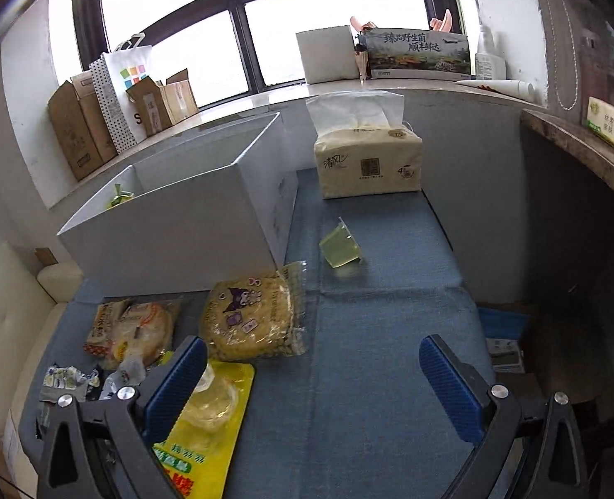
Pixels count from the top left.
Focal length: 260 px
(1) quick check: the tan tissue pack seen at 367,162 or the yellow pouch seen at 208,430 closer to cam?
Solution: The yellow pouch.
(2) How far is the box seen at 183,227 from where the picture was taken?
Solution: Approximately 196 millimeters.
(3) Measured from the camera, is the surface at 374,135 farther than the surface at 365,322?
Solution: Yep.
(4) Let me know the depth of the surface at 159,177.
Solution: Approximately 379 millimeters.
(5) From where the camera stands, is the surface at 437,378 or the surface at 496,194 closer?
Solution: The surface at 437,378.
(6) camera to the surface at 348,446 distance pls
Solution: Approximately 119 millimeters.
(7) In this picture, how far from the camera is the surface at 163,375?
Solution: Approximately 72 millimeters.
